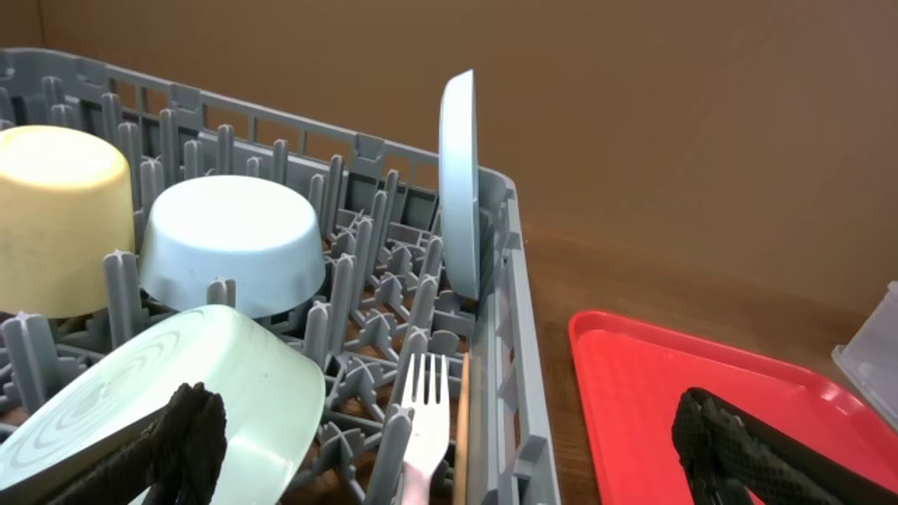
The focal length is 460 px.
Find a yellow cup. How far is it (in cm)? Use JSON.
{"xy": [66, 218], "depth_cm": 22.1}
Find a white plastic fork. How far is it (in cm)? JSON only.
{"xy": [428, 441], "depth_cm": 21.4}
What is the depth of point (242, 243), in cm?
26.0
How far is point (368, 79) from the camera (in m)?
0.562
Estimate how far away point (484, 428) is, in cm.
24.4
